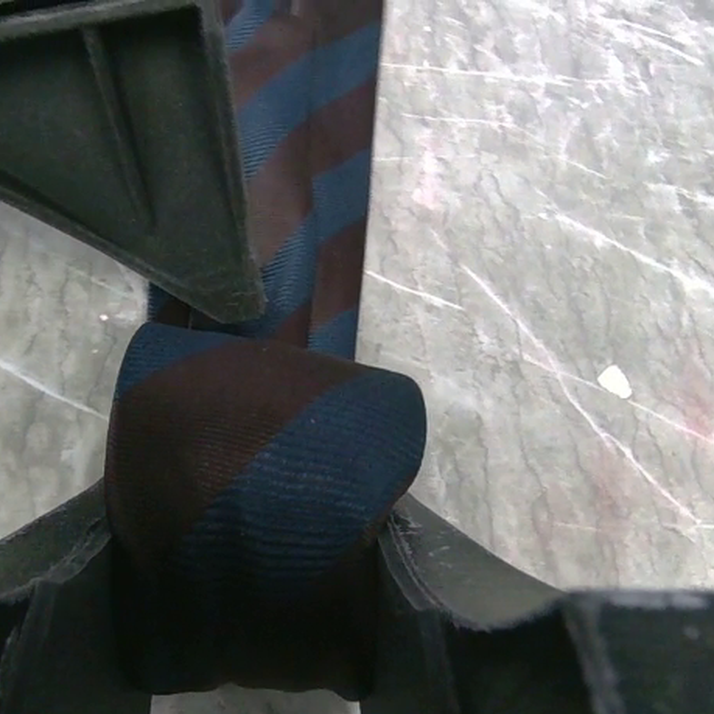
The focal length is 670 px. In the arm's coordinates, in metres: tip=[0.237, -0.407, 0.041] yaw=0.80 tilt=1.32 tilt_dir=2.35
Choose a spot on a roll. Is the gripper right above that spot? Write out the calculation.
Roll: pixel (265, 469)
Where the gripper would land: (264, 456)
Error right in the picture ≈ -0.001 m
Error up in the picture ≈ -0.016 m
Picture right, in the arm's axes = (cos(yaw), sin(yaw)) = (cos(0.80), sin(0.80)) = (0.697, 0.717)
Picture up, in the arm's axes = (-sin(yaw), cos(yaw)) = (-0.717, 0.697)
Move = error right · picture right + error up · picture up = -0.001 · (0.697, 0.717) + (-0.016) · (-0.717, 0.697) = (0.011, -0.012) m
Target = tip + move = (0.237, -0.407) + (0.011, -0.012) = (0.248, -0.419) m
Distance to move = √(0.011² + (-0.012)²) = 0.016 m
Lined up (within 0.02 m)? 0.016 < 0.02, so yes
